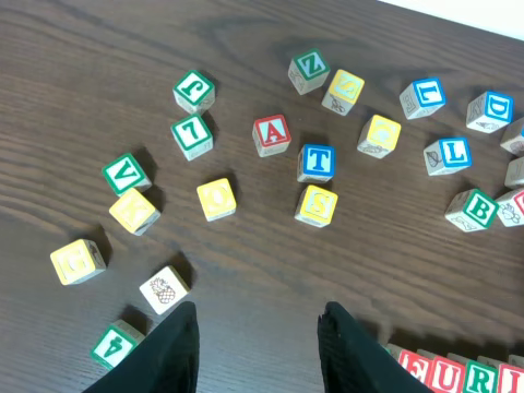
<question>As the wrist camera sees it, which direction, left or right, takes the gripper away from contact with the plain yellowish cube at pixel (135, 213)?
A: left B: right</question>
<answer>B</answer>
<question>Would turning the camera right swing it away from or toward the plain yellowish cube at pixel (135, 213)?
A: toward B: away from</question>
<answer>B</answer>
